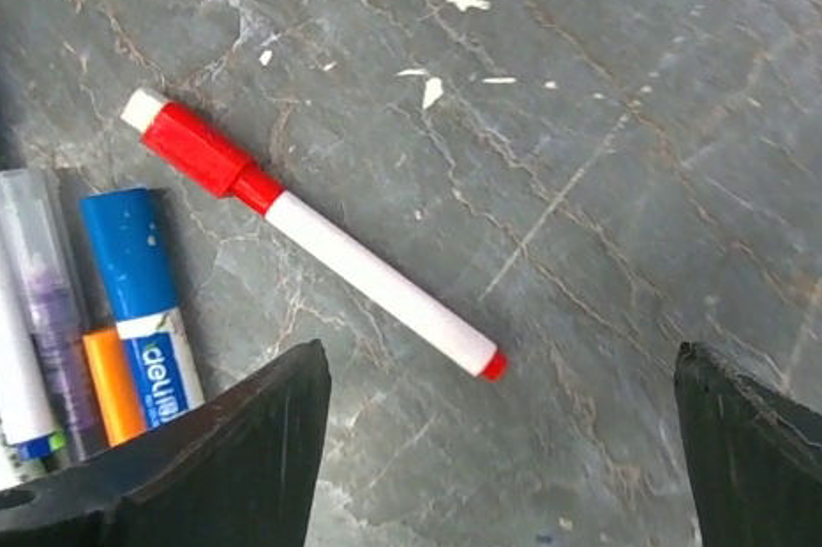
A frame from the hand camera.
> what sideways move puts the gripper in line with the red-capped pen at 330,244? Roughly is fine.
left by 4 cm
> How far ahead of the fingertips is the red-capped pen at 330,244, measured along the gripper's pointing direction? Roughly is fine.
4 cm
